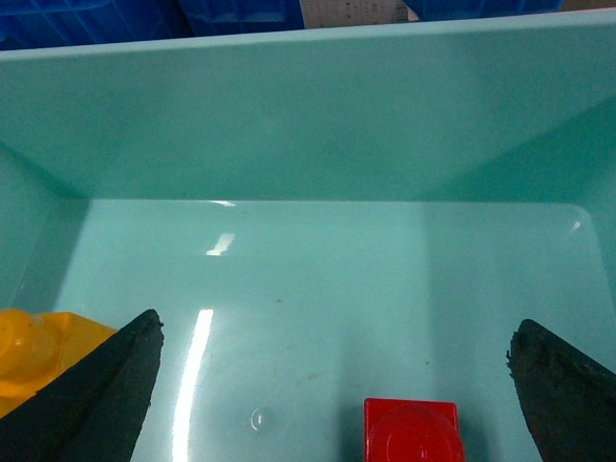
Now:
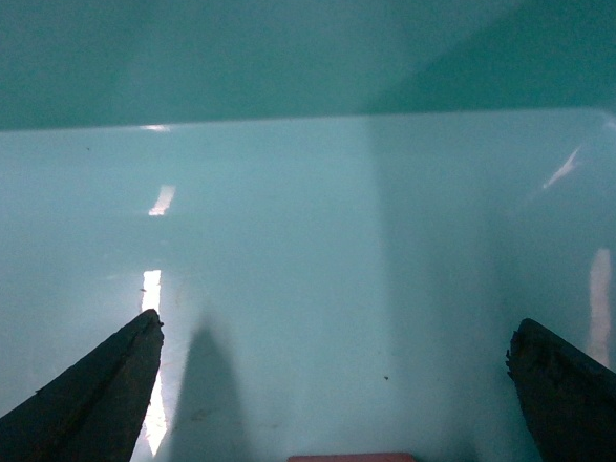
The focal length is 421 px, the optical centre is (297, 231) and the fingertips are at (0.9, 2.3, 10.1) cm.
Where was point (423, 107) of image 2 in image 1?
[457, 198]
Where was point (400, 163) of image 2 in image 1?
[441, 233]
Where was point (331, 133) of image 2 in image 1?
[397, 212]
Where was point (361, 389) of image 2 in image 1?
[411, 370]
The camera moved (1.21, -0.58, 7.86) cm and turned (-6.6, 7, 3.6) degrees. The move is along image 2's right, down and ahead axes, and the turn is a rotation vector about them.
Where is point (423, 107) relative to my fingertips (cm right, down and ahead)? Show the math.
Same point in image 1: (457, 198)
Lens distortion: small
Corrected for the turn = (457, 198) rotated by (6.6, -7, -3.6) degrees = (399, 142)
Parallax in y = 142 - 107 = 35 px
Pixels from centre = 142 - 231 = -89 px
Depth = (focal length * move down - pixels from centre * move ahead) / parallax = (421 * (-0.58) - (-89) * 7.86) / 35 = (-244.18 - (-699.54)) / 35 = 455.36 / 35 = 13.0 cm
Right of the camera = (x - centre x) * depth / focal length = (423 - 297) * 13.0 / 421 = 3.9 cm
Down from the camera = (y - centre y) * depth / focal length = (107 - 231) * 13.0 / 421 = -3.8 cm
Offset = (right, down, depth) - fingertips = (3.9, -3.8, 13.0) - (0.9, 2.3, 10.1) = (3.0, -6.1, 2.9) cm
Between the fingers? no
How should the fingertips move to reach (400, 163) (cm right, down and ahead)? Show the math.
Same point in image 1: (441, 233)
Lens distortion: small
Corrected for the turn = (441, 233) rotated by (6.6, -7, -3.6) degrees = (385, 178)
Parallax in x = 385 - 400 = -15 px
Pixels from centre = 385 - 297 = 88 px
Depth = (focal length * move right - pixels from centre * move ahead) / parallax = (421 * 1.21 - 88 * 7.86) / (-15) = (509.41 - 691.68) / (-15) = -182.27 / (-15) = 12.2 cm
Right of the camera = (x - centre x) * depth / focal length = (400 - 297) * 12.2 / 421 = 3.0 cm
Down from the camera = (y - centre y) * depth / focal length = (163 - 231) * 12.2 / 421 = -2.0 cm
Offset = (right, down, depth) - fingertips = (3.0, -2.0, 12.2) - (0.9, 2.3, 10.1) = (2.1, -4.3, 2.1) cm
Between the fingers? no
